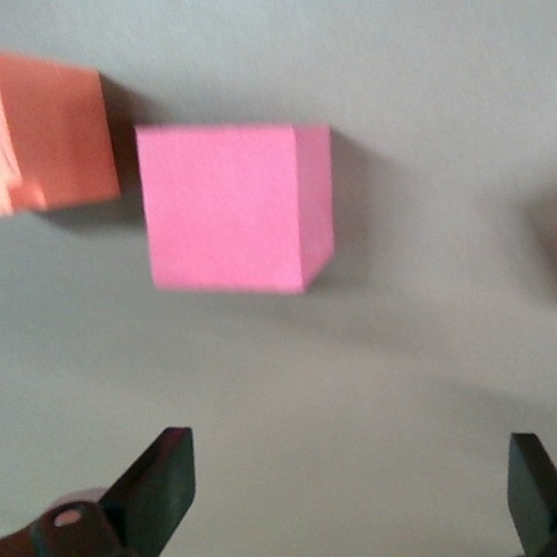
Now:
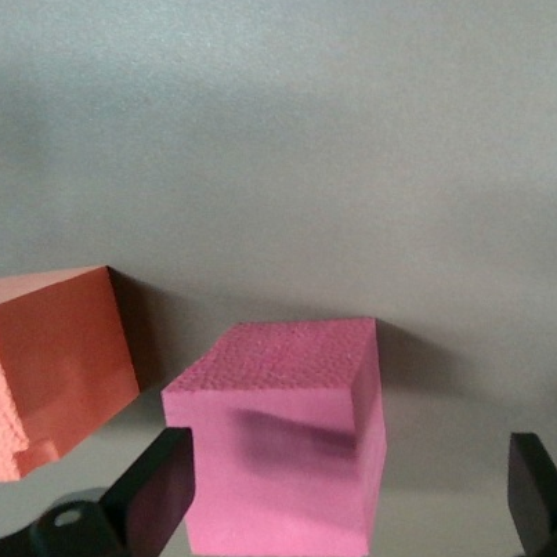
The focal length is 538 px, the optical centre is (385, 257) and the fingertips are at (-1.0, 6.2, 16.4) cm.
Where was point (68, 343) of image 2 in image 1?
[61, 118]
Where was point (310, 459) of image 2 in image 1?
[258, 197]
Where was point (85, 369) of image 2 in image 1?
[74, 147]
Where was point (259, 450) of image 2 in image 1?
[215, 186]
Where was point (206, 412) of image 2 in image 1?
[174, 153]
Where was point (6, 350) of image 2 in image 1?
[7, 94]
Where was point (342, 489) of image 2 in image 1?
[283, 225]
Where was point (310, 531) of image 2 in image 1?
[254, 263]
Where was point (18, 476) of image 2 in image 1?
[10, 208]
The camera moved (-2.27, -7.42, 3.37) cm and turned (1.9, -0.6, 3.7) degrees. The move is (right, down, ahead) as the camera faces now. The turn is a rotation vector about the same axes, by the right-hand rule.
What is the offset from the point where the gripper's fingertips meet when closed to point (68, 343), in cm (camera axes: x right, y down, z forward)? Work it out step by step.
Match in image 1: (61, 118)
Lens distortion: small
Without the rotation = (61, 118) rotated by (-1.9, 0.6, -3.7) degrees = (63, 158)
Shift in y = 158 − 343 = -185 px
Pixels from centre = 158 − 257 = -99 px
Depth = (focal length × move down − pixels from centre × move ahead) ÷ shift = (538 × (-7.42) − (-99) × 3.37) ÷ (-185) = (-3991.96 − (-333.63)) ÷ (-185) = -3658.33 ÷ (-185) = 19.8 cm
Right of the camera = (x − centre x) × depth ÷ focal length = (68 − 385) × 19.8 ÷ 538 = -11.7 cm
Down from the camera = (y − centre y) × depth ÷ focal length = (343 − 257) × 19.8 ÷ 538 = 3.2 cm
From the fingertips = (right, down, depth) − fingertips = (-11.7, 3.2, 19.8) − (-1.0, 6.2, 16.4) = (-10.7, -3.0, 3.4) cm
Is that point where the fingertips would close? no
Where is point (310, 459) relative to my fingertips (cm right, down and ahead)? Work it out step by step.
Match in image 1: (258, 197)
Lens distortion: small
Without the rotation = (258, 197) rotated by (-1.9, 0.6, -3.7) degrees = (261, 223)
Shift in y = 223 − 459 = -236 px
Pixels from centre = 223 − 257 = -34 px
Depth = (focal length × move down − pixels from centre × move ahead) ÷ shift = (538 × (-7.42) − (-34) × 3.37) ÷ (-236) = (-3991.96 − (-114.58)) ÷ (-236) = -3877.38 ÷ (-236) = 16.4 cm
Right of the camera = (x − centre x) × depth ÷ focal length = (310 − 385) × 16.4 ÷ 538 = -2.3 cm
Down from the camera = (y − centre y) × depth ÷ focal length = (459 − 257) × 16.4 ÷ 538 = 6.2 cm
From the fingertips = (right, down, depth) − fingertips = (-2.3, 6.2, 16.4) − (-1.0, 6.2, 16.4) = (-1.3, 0.0, 0.0) cm
Is that point where the fingertips would close? yes
